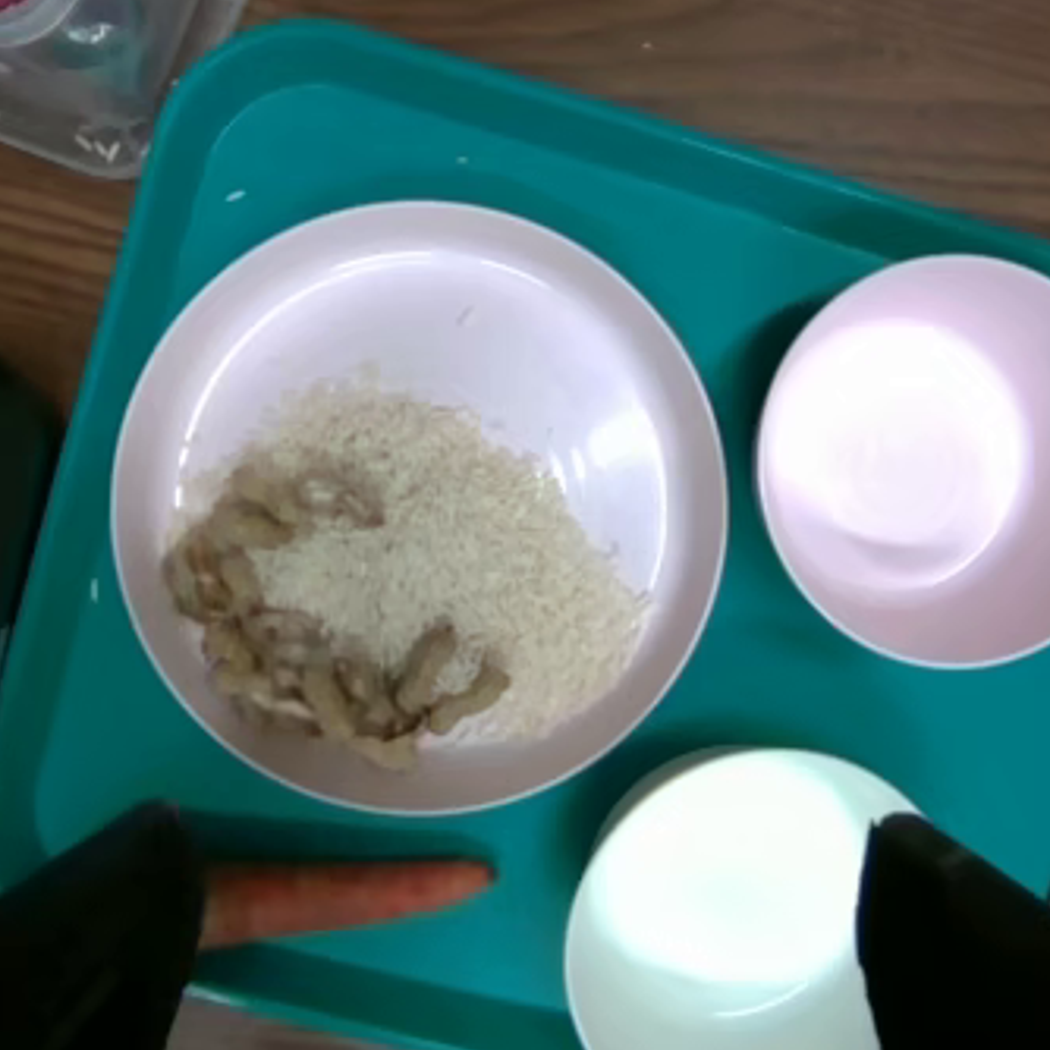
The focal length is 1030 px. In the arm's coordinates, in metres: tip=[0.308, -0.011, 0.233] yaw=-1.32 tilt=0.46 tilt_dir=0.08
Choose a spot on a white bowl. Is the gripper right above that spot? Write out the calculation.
White bowl: pixel (438, 297)
Where the gripper would land: (469, 599)
Error right in the image ≈ -0.011 m
Error up in the image ≈ 0.095 m
Image right, in the arm's axes = (cos(yaw), sin(yaw)) = (cos(-1.32), sin(-1.32)) = (0.248, -0.969)
Image up, in the arm's axes = (-sin(yaw), cos(yaw)) = (0.969, 0.248)
Move = error right × image right + error up × image up = -0.011 × (0.248, -0.969) + 0.095 × (0.969, 0.248) = (0.089, 0.034) m
New position = tip + move = (0.308, -0.011) + (0.089, 0.034) = (0.397, 0.023) m
Length of the move = √(0.089² + 0.034²) = 0.095 m
Lined up (within 0.02 m)? 0.095 ≥ 0.02, so no
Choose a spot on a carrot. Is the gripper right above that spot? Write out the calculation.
Carrot: pixel (268, 900)
Where the gripper would land: (469, 599)
Error right in the image ≈ -0.059 m
Error up in the image ≈ -0.090 m
Image right, in the arm's axes = (cos(yaw), sin(yaw)) = (cos(-1.32), sin(-1.32)) = (0.248, -0.969)
Image up, in the arm's axes = (-sin(yaw), cos(yaw)) = (0.969, 0.248)
Move = error right × image right + error up × image up = -0.059 × (0.248, -0.969) + (-0.090) × (0.969, 0.248) = (-0.102, 0.035) m
New position = tip + move = (0.308, -0.011) + (-0.102, 0.035) = (0.206, 0.024) m
Length of the move = √((-0.102)² + 0.035²) = 0.108 m
Lined up (within 0.02 m)? 0.108 ≥ 0.02, so no
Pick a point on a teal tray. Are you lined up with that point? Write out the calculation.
Teal tray: pixel (325, 117)
Where the gripper would land: (469, 599)
Error right in the image ≈ -0.048 m
Error up in the image ≈ 0.152 m
Image right, in the arm's axes = (cos(yaw), sin(yaw)) = (cos(-1.32), sin(-1.32)) = (0.248, -0.969)
Image up, in the arm's axes = (-sin(yaw), cos(yaw)) = (0.969, 0.248)
Move = error right × image right + error up × image up = -0.048 × (0.248, -0.969) + 0.152 × (0.969, 0.248) = (0.135, 0.084) m
New position = tip + move = (0.308, -0.011) + (0.135, 0.084) = (0.443, 0.073) m
Length of the move = √(0.135² + 0.084²) = 0.159 m
Lined up (within 0.02 m)? 0.159 ≥ 0.02, so no
